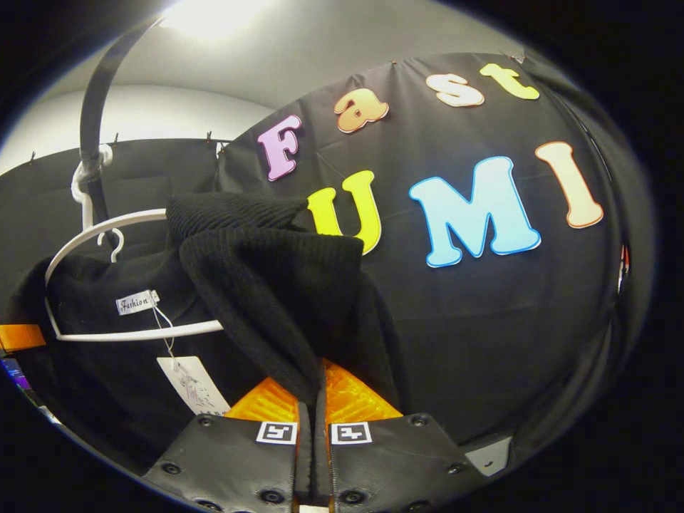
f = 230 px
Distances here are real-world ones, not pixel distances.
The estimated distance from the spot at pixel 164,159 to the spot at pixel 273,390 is 1468mm.
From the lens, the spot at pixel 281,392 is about 89mm away.
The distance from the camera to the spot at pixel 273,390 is 90mm.
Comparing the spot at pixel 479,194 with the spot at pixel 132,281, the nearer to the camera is the spot at pixel 132,281.
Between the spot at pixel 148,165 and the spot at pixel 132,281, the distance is 1336mm.
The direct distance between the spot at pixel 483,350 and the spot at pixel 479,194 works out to 480mm.
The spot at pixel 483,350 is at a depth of 502mm.
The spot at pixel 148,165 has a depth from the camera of 858mm.
